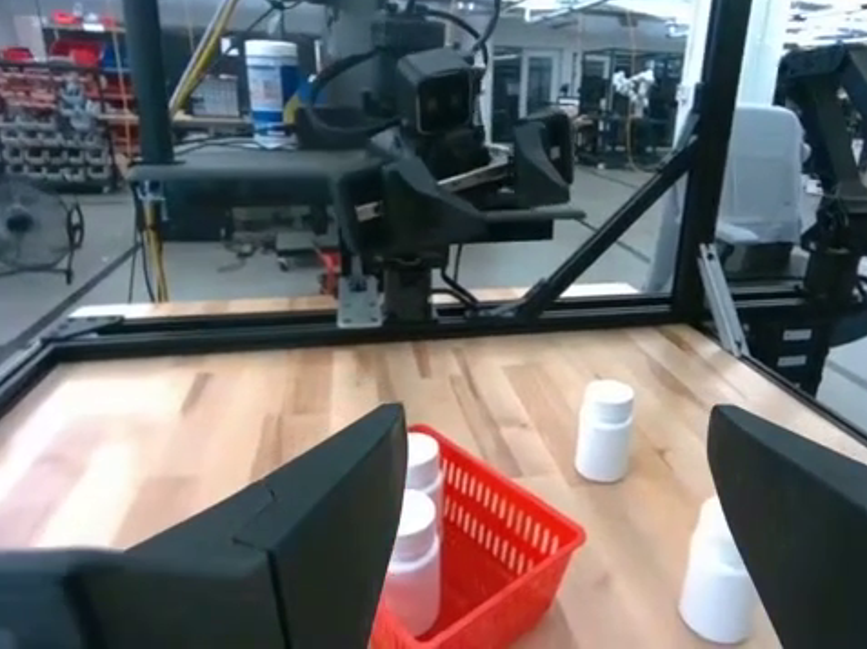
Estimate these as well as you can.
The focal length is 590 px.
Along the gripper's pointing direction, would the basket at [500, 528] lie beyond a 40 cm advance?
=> no
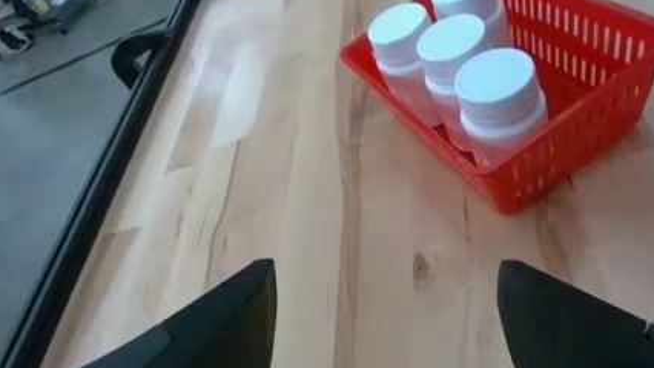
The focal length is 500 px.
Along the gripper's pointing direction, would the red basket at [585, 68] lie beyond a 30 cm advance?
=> no
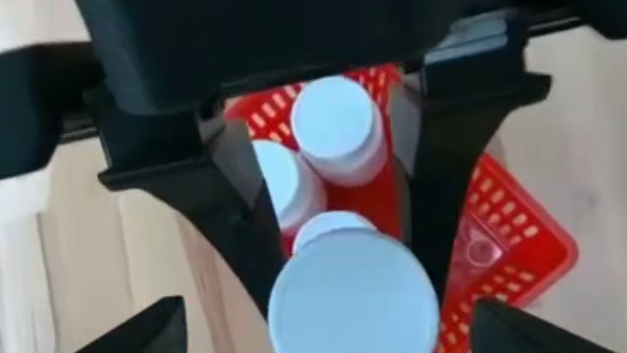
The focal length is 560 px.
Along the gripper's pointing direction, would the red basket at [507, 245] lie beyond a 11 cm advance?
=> yes
